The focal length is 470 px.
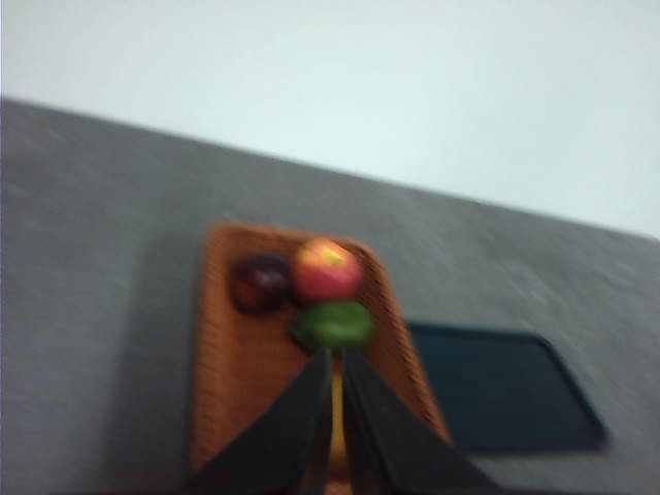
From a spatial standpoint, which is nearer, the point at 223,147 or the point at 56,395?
the point at 56,395

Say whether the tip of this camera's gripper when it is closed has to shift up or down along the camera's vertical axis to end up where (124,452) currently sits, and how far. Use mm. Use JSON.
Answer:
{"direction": "down", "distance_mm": 119}

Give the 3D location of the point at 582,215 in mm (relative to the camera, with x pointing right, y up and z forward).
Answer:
(528, 72, 1018)

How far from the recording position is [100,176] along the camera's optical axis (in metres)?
0.588

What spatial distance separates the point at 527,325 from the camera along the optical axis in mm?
650

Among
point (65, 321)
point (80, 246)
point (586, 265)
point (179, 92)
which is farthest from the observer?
point (586, 265)

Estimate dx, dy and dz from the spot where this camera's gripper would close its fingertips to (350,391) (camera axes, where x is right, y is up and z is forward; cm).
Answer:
(0.2, -0.1, -2.3)

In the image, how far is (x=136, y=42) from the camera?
2.101 feet

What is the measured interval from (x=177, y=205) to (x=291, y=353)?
10.31 inches

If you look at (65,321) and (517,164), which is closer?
(65,321)

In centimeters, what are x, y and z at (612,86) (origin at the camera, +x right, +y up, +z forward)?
(48.0, 28.5, 82.5)

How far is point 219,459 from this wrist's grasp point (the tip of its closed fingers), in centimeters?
5.3

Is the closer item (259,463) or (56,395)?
(259,463)

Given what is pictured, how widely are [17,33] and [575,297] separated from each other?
88.8cm

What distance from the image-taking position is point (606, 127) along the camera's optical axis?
2.884 ft

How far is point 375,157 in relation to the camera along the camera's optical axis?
825mm

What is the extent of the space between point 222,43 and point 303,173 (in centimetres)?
22.5

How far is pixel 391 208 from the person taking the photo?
78.2 centimetres

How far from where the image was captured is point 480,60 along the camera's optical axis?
749 millimetres

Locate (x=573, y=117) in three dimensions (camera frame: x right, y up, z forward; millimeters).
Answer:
(426, 238, 850)

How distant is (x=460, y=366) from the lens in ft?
1.748

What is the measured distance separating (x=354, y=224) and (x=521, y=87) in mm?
380

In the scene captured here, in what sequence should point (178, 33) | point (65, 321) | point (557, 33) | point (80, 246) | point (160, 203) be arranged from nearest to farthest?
1. point (65, 321)
2. point (80, 246)
3. point (160, 203)
4. point (178, 33)
5. point (557, 33)

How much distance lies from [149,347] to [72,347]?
5.9 centimetres

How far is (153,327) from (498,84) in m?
0.657

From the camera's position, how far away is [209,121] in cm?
72.9

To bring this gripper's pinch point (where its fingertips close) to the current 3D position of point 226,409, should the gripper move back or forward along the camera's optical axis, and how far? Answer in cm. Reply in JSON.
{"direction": "forward", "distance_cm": 25.2}
